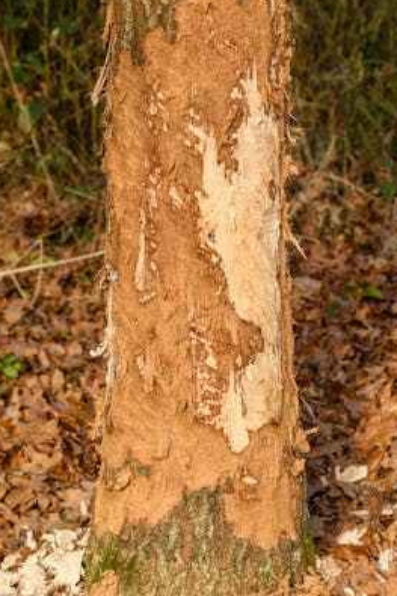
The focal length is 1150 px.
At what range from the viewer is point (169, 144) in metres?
2.74

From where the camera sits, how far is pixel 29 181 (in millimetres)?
5881

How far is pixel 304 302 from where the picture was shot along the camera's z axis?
508 centimetres

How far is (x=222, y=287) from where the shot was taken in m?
2.82

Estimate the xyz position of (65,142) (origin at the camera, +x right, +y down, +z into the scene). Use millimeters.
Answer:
(-682, -796, 5888)

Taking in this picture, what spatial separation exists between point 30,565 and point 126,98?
1.46m

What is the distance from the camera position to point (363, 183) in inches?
239

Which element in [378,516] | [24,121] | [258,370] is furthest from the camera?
[24,121]

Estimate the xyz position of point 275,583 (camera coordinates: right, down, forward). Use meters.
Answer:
(0.20, 0.74, 3.10)

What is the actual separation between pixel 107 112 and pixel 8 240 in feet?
9.32

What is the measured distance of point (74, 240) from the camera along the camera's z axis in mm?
5682

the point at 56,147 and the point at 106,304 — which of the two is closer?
the point at 106,304

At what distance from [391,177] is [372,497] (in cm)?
258

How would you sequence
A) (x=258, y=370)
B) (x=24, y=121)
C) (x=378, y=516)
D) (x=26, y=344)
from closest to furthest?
1. (x=258, y=370)
2. (x=378, y=516)
3. (x=26, y=344)
4. (x=24, y=121)

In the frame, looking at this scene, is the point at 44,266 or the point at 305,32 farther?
the point at 305,32

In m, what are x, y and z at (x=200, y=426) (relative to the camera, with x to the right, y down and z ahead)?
(0.00, 0.32, 2.90)

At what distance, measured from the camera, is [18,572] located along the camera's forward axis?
11.2ft

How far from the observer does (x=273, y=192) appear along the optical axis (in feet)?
9.32

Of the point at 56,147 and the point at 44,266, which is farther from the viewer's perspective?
the point at 56,147

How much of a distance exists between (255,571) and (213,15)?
56.2 inches

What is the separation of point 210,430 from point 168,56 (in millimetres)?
928

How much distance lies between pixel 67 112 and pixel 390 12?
1.76 m

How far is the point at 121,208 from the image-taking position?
2860 millimetres
